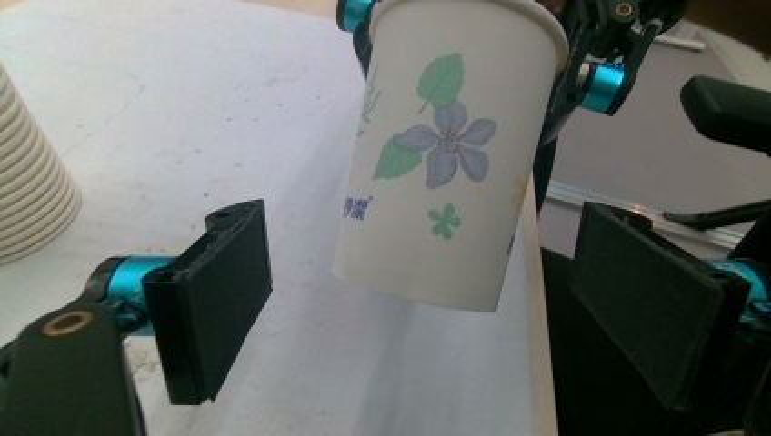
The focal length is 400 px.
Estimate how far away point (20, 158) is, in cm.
18.4
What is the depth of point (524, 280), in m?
0.226
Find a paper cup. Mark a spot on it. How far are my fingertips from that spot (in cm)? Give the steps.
Where the fingertips would meet: pixel (419, 243), depth ≈ 11.4 cm
Paper cup: pixel (470, 55), depth ≈ 9.9 cm
Ahead = object depth - fingertip depth = 9.9 - 11.4 = -1.5 cm
Right of the fingertips ≈ 1.2 cm
Down from the fingertips ≈ -4.8 cm
Straight-line distance = √(ahead² + right² + down²) = √((-1.5)² + 1.2² + (-4.8)²) = 5.2 cm
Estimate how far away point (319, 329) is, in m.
0.191
